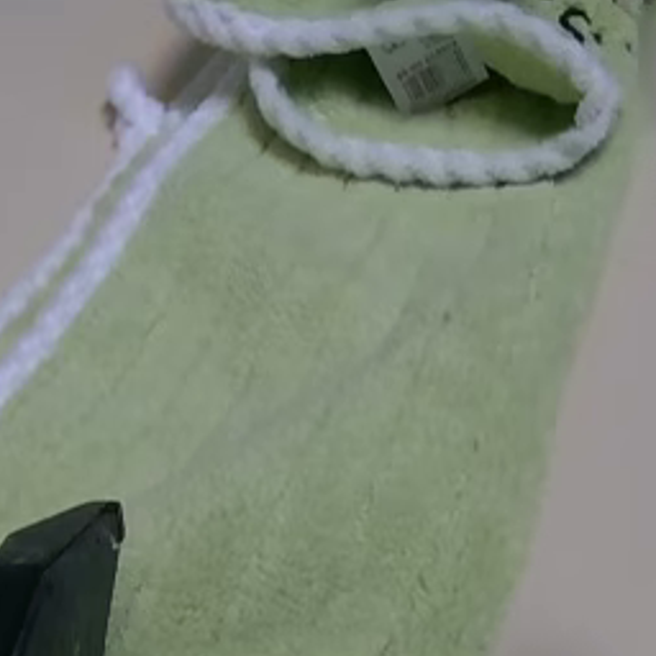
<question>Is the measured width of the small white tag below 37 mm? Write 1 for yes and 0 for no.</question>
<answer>1</answer>
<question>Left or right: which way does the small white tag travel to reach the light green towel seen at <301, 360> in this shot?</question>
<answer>left</answer>
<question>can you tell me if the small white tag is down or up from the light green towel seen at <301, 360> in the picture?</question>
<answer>up</answer>
